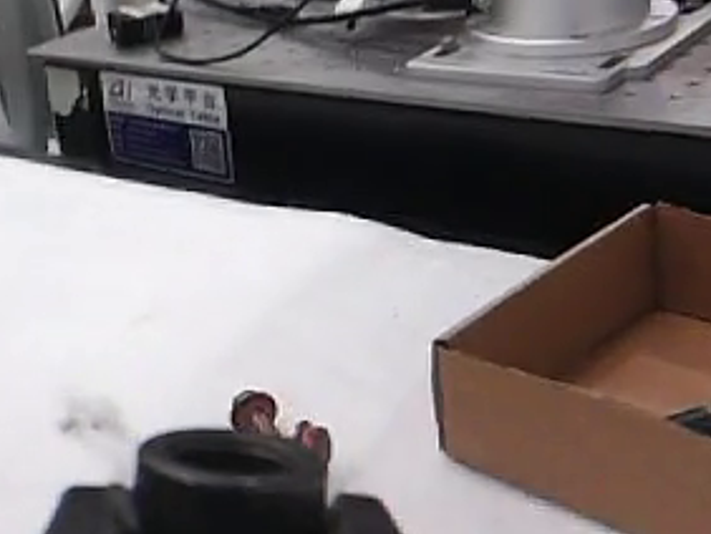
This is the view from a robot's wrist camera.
What is the distance between the camera and the box near column 636, row 452, in mm? Use a full sentence.
The box near column 636, row 452 lies at roughly 414 millimetres from the camera.

What is the distance between the camera and point column 114, row 406, in mm? Use a full sentence.
Point column 114, row 406 lies at roughly 533 millimetres from the camera.

What is the distance between the camera and point column 109, row 185, in mm? Use a full sentence.
Point column 109, row 185 lies at roughly 783 millimetres from the camera.

What is the distance between the camera and point column 646, row 434, in mm? Use a full sentence.
Point column 646, row 434 lies at roughly 409 millimetres from the camera.

What is the distance between the camera and point column 392, row 16, in mm? Use a full sentence.
Point column 392, row 16 lies at roughly 855 millimetres from the camera.

